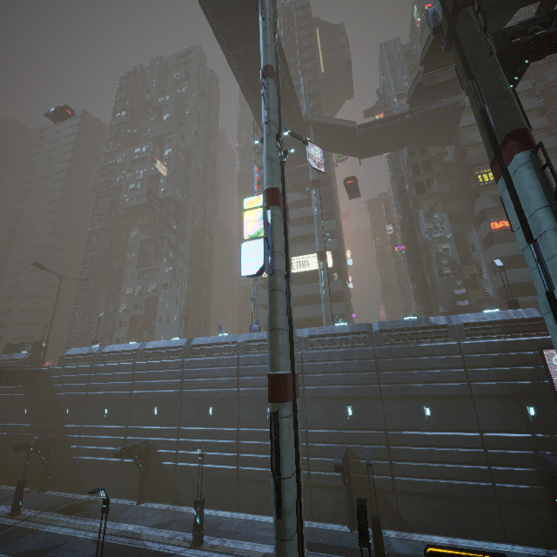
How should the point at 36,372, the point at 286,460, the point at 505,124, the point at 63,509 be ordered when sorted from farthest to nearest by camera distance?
the point at 36,372
the point at 63,509
the point at 505,124
the point at 286,460

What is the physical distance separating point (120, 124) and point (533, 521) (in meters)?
87.1

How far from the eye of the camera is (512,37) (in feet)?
47.0

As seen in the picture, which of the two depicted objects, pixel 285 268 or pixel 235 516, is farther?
pixel 235 516

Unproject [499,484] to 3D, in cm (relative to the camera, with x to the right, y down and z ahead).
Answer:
(1400, 1301, 1761)

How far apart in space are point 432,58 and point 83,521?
1845 inches

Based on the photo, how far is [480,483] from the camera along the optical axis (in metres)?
17.9

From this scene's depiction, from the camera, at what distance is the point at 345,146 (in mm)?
38188

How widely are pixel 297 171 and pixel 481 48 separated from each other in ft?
110

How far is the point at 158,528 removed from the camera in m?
20.1

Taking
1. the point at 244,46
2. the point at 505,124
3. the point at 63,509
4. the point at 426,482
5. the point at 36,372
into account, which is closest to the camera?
the point at 505,124

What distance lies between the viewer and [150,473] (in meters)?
25.3

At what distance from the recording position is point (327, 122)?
1454 inches

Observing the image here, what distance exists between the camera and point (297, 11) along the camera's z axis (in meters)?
57.1

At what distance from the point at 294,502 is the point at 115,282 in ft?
183

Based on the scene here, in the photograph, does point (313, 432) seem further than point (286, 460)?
Yes

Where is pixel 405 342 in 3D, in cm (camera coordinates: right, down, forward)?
(1005, 508, 2211)

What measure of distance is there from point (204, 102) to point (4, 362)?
217 ft

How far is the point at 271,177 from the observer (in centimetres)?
1444

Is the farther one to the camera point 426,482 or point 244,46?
point 244,46

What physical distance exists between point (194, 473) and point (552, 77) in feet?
206

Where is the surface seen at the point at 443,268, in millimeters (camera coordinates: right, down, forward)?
(19413, -1178, 32781)

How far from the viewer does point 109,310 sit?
51969 mm
